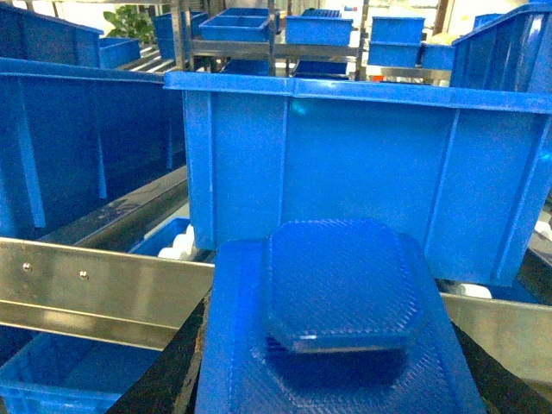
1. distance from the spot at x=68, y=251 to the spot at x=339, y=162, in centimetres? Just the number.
24.1
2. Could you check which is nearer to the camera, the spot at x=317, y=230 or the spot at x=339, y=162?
spot at x=317, y=230
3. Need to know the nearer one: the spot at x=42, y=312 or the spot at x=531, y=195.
spot at x=531, y=195
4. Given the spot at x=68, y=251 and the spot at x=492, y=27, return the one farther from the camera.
spot at x=492, y=27
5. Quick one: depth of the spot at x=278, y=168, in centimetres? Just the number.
30.9
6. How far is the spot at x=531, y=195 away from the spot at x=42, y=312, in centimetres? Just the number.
45.9
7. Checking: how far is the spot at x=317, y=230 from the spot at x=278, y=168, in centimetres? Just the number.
24.0
